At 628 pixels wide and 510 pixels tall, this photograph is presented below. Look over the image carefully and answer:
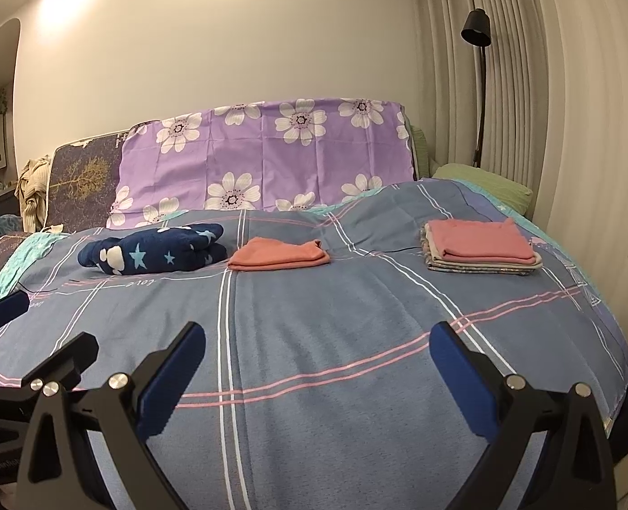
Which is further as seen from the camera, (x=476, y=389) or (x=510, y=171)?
(x=510, y=171)

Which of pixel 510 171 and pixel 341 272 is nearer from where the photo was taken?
pixel 341 272

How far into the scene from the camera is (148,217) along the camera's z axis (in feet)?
3.366

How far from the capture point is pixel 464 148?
3.931 feet

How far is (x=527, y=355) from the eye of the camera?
0.847 ft

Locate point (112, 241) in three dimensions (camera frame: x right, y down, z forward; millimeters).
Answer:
(-509, -29, 564)

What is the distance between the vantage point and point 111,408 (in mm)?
50

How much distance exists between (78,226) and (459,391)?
4.908 ft

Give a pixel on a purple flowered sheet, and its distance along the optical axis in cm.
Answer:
(266, 156), 115.9 cm

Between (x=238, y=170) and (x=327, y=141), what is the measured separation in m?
0.430

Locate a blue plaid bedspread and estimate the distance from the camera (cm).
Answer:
(315, 319), 37.6 cm

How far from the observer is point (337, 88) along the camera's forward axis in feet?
4.198

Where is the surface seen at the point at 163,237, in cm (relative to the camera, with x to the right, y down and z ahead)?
(-32.7, -3.5, 53.9)

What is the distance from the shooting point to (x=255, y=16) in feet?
3.436

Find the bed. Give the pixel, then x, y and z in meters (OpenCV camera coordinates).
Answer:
(315, 409), at (0.002, 0.158, 0.252)

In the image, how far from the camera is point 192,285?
1.553ft

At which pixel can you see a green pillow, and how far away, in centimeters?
(487,183), 86.0 centimeters

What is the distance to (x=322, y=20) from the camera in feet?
3.673

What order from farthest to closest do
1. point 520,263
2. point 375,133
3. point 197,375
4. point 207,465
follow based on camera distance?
point 375,133, point 520,263, point 197,375, point 207,465

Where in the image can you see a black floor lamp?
(478, 30)

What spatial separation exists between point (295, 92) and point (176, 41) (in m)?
0.749

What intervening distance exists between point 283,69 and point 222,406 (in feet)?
4.770
